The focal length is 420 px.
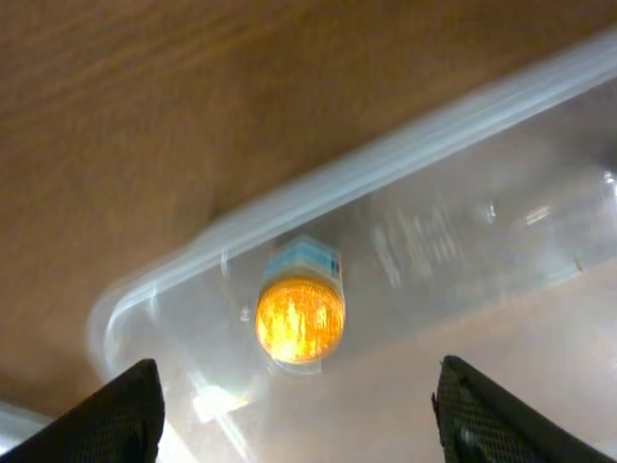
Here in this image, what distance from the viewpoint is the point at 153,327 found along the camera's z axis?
0.25 metres

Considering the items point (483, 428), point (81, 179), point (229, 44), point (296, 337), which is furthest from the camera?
point (81, 179)

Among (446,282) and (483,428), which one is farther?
(446,282)

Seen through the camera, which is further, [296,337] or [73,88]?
[73,88]

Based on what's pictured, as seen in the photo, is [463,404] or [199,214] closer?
[463,404]

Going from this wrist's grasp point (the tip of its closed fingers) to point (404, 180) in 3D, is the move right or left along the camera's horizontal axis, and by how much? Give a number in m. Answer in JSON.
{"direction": "right", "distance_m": 0.052}

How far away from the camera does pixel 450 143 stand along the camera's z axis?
212mm

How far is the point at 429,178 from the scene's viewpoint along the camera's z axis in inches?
8.57

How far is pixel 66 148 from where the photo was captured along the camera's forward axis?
0.718 ft

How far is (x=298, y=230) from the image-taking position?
228 mm

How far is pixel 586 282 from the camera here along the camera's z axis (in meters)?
0.23

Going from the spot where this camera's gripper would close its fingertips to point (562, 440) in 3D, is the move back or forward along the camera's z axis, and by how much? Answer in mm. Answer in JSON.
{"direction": "back", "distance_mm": 36}

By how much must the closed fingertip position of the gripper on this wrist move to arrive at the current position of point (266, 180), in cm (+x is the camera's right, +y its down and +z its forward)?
(-2.0, -6.1, 12.5)

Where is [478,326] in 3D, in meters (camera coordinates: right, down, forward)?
(0.099, 0.055, 0.242)

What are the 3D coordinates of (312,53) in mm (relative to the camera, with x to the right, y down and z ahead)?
(2, -86, 202)

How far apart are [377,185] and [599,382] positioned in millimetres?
184

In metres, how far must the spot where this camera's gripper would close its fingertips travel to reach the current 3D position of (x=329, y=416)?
0.19

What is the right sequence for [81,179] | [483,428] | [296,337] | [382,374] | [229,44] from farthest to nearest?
[382,374] > [81,179] > [229,44] > [296,337] > [483,428]

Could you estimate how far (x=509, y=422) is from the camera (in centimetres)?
6.4

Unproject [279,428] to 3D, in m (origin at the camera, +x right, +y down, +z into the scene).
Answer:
(-0.019, 0.127, 0.266)

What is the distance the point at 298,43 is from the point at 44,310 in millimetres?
212

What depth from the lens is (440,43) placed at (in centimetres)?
19.9

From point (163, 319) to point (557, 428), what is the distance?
8.74 inches

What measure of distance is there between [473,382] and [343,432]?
213 mm

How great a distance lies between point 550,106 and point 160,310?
0.777ft

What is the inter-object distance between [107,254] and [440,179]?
0.617 feet

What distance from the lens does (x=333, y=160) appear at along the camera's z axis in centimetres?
21.6
